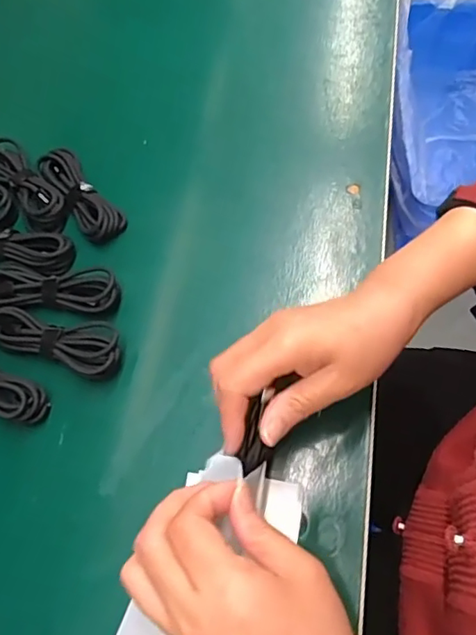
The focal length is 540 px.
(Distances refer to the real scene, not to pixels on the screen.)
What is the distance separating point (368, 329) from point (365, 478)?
0.116m

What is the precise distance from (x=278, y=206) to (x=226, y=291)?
94 millimetres

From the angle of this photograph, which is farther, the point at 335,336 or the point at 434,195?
the point at 434,195

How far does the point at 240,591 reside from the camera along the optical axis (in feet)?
0.822

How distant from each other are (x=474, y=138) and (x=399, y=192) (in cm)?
41.9

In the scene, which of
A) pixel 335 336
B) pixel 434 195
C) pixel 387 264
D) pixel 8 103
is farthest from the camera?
pixel 434 195

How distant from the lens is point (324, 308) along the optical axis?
12.78 inches

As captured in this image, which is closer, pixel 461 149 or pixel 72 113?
pixel 72 113

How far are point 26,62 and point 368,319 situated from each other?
0.478m

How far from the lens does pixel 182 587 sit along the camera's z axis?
0.263 m

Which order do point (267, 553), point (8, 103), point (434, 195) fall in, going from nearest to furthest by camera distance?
point (267, 553) < point (8, 103) < point (434, 195)

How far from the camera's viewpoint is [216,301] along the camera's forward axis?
0.438 meters

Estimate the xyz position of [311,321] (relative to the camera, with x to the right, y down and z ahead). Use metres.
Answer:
(0.044, 0.002, 0.316)

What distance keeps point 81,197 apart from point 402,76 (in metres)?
0.975

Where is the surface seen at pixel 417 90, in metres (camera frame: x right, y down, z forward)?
(0.523, -0.662, 1.493)

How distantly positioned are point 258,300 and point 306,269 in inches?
1.83

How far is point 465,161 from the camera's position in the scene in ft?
4.543

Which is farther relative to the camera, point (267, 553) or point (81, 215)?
point (81, 215)

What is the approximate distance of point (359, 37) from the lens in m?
0.533

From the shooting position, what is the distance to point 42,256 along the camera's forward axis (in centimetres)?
44.8

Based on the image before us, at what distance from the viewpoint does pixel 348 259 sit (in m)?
0.433

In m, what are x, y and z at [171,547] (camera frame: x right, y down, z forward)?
(-0.031, 0.110, 0.273)

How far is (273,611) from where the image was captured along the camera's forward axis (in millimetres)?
253
